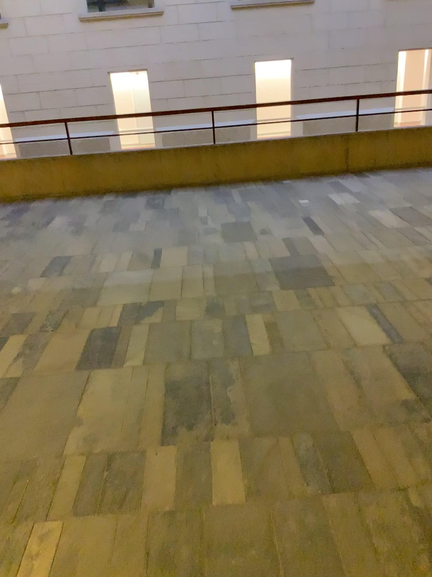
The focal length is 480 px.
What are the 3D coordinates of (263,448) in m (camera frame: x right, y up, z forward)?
(0.19, -0.64, 1.85)

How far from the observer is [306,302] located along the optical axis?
298 centimetres

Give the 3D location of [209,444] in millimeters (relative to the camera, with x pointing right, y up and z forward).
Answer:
(-23, -640, 1891)

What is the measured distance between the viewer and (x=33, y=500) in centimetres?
169

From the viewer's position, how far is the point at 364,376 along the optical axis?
223 centimetres

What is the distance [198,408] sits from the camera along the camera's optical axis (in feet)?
6.90

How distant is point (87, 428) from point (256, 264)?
6.43ft

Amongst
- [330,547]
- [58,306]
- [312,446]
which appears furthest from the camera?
[58,306]

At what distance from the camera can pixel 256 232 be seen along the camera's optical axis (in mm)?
4324

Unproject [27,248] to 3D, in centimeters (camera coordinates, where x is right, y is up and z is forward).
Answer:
(-172, 31, 436)

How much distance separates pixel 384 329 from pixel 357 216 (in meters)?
2.18

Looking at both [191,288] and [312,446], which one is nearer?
[312,446]

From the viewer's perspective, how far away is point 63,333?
9.27 feet

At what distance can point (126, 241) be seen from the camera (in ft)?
14.2

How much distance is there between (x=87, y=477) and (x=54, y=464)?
0.17 meters

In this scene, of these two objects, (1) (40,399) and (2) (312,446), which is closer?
(2) (312,446)

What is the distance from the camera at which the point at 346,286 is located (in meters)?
3.14

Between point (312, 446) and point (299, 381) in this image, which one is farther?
point (299, 381)

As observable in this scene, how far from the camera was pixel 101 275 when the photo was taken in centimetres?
365

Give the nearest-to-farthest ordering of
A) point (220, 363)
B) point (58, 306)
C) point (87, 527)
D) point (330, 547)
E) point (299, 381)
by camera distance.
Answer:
1. point (330, 547)
2. point (87, 527)
3. point (299, 381)
4. point (220, 363)
5. point (58, 306)

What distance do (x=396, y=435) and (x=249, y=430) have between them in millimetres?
570

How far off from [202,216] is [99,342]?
2.52 meters

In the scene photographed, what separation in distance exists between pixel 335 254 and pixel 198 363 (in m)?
1.72
